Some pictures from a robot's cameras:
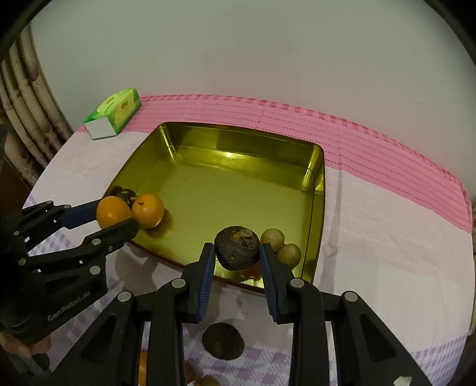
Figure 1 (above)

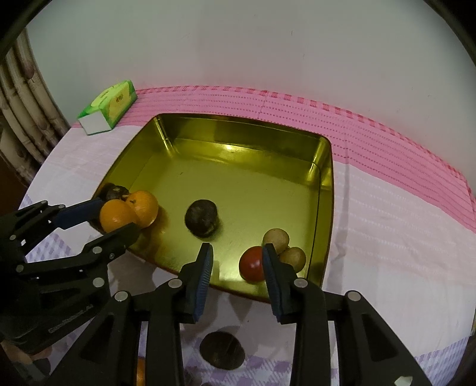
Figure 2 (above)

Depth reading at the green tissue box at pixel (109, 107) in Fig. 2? Maybe 0.280 metres.
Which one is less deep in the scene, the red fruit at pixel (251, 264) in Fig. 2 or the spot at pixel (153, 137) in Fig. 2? The red fruit at pixel (251, 264) in Fig. 2 is nearer.
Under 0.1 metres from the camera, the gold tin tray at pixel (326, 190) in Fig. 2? no
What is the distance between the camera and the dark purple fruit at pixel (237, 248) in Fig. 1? About 0.118 metres from the camera.
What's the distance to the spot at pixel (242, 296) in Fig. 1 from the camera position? The camera is 0.166 metres from the spot at pixel (242, 296) in Fig. 1.
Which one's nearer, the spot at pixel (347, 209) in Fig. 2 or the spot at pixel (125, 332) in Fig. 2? Going with the spot at pixel (125, 332) in Fig. 2.
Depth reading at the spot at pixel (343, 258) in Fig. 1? That's 0.176 metres.
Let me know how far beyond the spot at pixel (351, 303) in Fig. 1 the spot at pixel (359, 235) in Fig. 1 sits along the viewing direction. Around 0.130 metres deeper.
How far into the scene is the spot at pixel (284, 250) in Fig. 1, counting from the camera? Roughly 0.165 metres.
